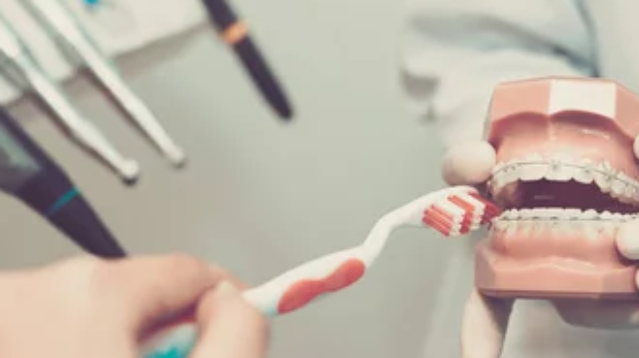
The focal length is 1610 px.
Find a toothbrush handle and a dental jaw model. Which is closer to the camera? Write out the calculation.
Toothbrush handle: pixel (264, 300), depth ≈ 49.1 cm
Dental jaw model: pixel (566, 188), depth ≈ 55.6 cm
Compare the depths: 49.1 < 55.6
Closer to the camera: toothbrush handle
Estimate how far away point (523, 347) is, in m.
0.727
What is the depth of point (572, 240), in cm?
52.2
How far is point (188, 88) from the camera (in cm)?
82.8
